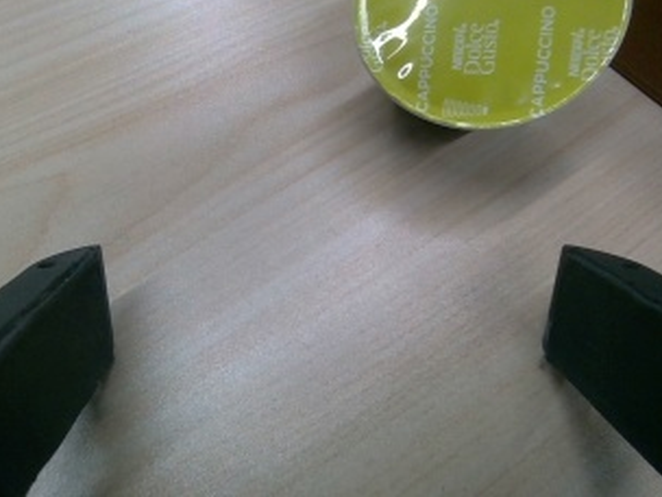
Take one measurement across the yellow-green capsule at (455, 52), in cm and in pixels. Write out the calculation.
Physical span ≈ 5.0 cm
Endpoints: (362, 52), (615, 52)
Span in pixels = 615 - 362 = 253 px
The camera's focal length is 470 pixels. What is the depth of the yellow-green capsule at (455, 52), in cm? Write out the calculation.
Distance from the camera = focal length · physical span / span in pixels = 470 · 5.0 / 253 = 9.3 cm
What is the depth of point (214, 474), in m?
0.096
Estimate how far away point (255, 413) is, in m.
0.101
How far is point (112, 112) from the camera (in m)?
0.134
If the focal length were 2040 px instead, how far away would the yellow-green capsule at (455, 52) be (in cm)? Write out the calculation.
Distance from the camera = focal length · physical span / span in pixels = 2040 · 5.0 / 253 = 40.3 cm
